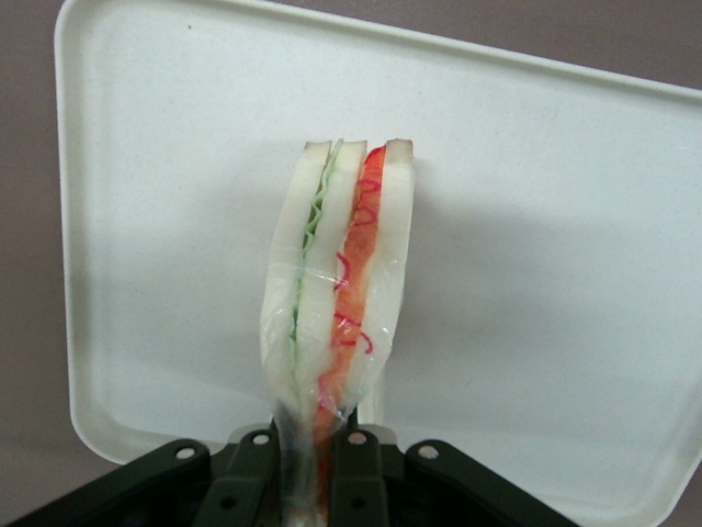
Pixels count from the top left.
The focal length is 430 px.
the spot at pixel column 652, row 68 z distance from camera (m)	0.198
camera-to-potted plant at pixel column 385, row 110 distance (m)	No potted plant in view
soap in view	No
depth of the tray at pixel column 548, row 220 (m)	0.221
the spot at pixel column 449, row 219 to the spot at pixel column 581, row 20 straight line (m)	0.107
